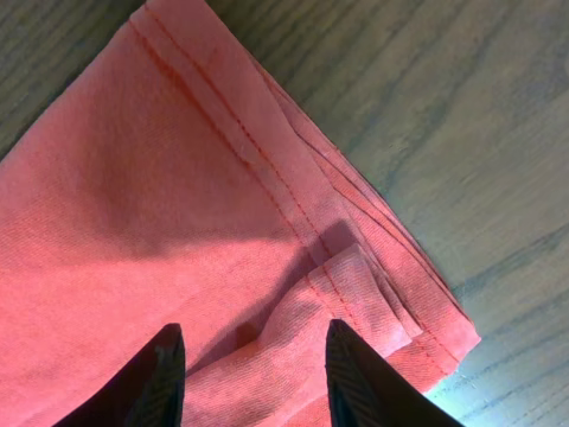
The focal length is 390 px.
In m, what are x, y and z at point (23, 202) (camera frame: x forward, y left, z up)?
(0.111, 0.080, 0.003)

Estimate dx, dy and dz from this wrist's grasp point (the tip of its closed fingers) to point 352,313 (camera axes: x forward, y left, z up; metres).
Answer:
(0.029, -0.029, 0.003)

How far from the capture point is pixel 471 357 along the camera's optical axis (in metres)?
0.152

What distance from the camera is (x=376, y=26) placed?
0.402 feet

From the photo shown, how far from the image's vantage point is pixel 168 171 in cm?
11.8

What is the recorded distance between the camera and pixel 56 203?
11.3 centimetres

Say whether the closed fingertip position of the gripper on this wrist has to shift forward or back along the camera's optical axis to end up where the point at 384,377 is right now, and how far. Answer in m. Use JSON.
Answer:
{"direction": "back", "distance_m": 0.025}

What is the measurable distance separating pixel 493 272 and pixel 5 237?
166 millimetres

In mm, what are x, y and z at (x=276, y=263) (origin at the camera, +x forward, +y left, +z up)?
(130, 3, -17)

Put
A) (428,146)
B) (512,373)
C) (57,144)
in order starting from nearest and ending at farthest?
(57,144) < (428,146) < (512,373)

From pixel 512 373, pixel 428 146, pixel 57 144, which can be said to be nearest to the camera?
pixel 57 144

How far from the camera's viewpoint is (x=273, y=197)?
4.89 inches

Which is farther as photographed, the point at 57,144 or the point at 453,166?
the point at 453,166

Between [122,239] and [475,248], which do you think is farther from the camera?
[475,248]

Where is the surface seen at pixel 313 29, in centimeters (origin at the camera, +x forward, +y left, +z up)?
(12.1, -0.9, 5.8)

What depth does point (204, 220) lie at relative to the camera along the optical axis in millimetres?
123

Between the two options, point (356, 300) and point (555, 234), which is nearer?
point (356, 300)

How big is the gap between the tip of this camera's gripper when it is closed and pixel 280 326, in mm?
30

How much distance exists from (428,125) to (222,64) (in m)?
0.070

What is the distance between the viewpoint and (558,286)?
5.84 inches

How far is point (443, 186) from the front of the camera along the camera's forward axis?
0.446ft

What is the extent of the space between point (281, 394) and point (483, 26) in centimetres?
13.5

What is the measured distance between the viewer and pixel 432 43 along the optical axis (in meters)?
0.125

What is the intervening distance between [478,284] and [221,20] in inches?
5.00

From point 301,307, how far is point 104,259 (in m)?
0.065

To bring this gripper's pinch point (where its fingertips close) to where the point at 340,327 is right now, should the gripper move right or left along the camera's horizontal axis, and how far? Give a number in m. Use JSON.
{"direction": "right", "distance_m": 0.021}

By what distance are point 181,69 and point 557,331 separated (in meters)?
0.164
